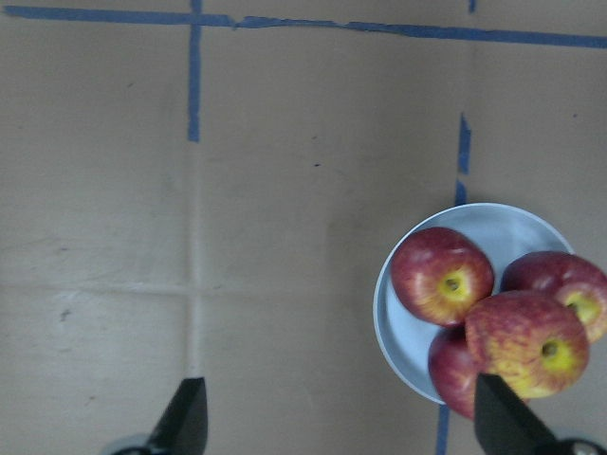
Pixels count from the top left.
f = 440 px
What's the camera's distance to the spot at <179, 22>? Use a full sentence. The spot at <179, 22> lies at roughly 37.1 cm from the camera.
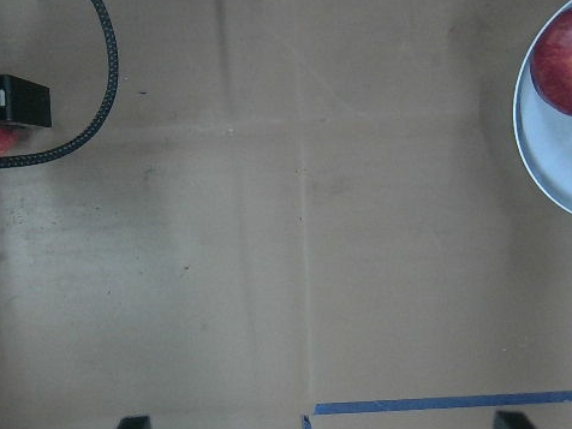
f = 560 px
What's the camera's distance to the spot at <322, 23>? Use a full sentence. The spot at <322, 23> lies at roughly 42.5 cm from the camera.
